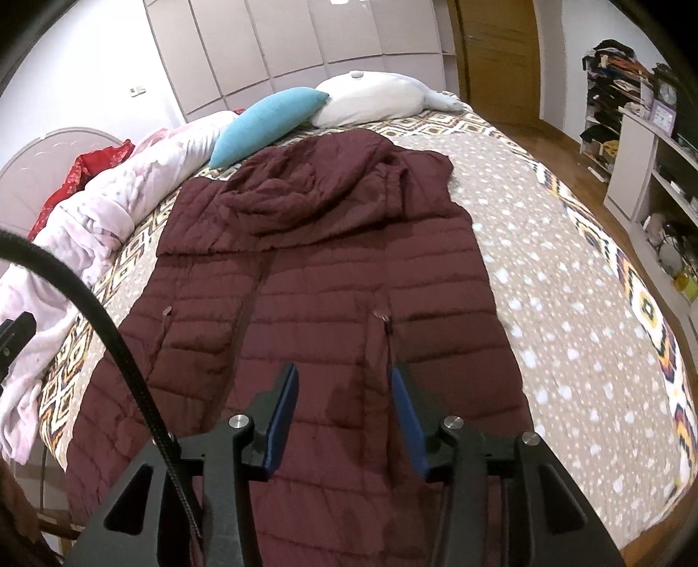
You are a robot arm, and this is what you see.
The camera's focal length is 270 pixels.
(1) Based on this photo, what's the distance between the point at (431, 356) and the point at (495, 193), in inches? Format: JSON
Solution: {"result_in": 12.0}
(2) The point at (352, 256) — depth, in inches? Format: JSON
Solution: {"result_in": 11.2}
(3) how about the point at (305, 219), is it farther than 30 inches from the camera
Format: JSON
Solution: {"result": false}
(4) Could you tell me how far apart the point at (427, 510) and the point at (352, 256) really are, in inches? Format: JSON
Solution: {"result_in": 9.6}
